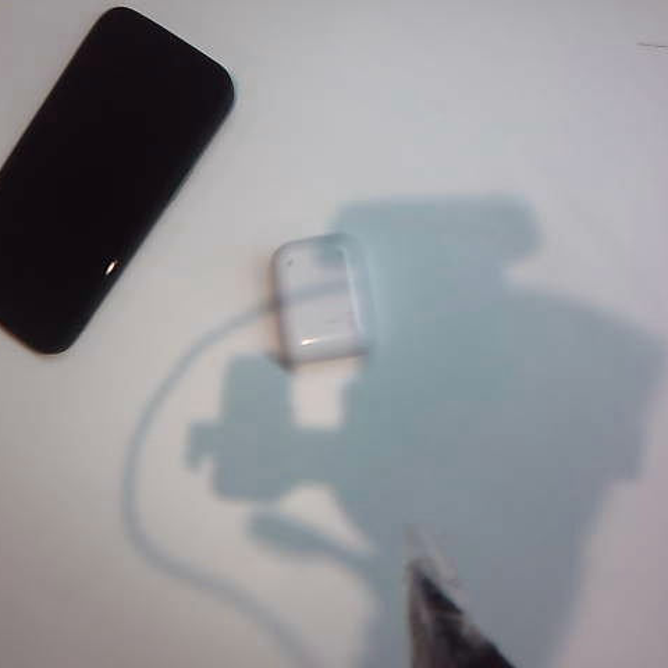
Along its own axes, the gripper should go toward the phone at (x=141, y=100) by 4.6 cm to the left and 1.6 cm up.
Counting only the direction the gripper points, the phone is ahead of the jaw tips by 25.9 cm.
